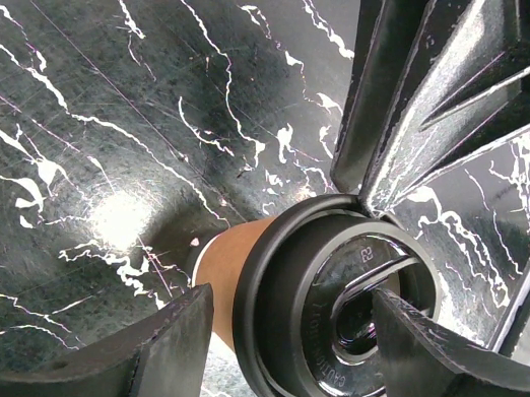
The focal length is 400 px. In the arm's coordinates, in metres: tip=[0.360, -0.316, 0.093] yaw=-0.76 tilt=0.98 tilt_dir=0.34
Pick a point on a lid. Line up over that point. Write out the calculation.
Lid: at (309, 305)
Spot straight below the gripper: (294, 298)
Offset right in the picture ≈ -0.008 m, after correcting for the viewing angle (in raw pixels, the point is right of the landing spot)
Offset up in the picture ≈ 0.002 m
Picture right, in the arm's axes = (cos(yaw), sin(yaw)) = (cos(-0.76), sin(-0.76)) = (0.725, -0.689)
Picture up, in the arm's axes = (-sin(yaw), cos(yaw)) = (0.689, 0.725)
Move = offset right × picture right + offset up × picture up = -0.008 × (0.725, -0.689) + 0.002 × (0.689, 0.725) = (-0.004, 0.007) m
Goal = tip + move = (0.360, -0.316) + (-0.004, 0.007) = (0.356, -0.309) m
Length of the move = √((-0.004)² + 0.007²) = 0.008 m
Already lined up (within 0.02 m)? 0.008 < 0.02, so yes
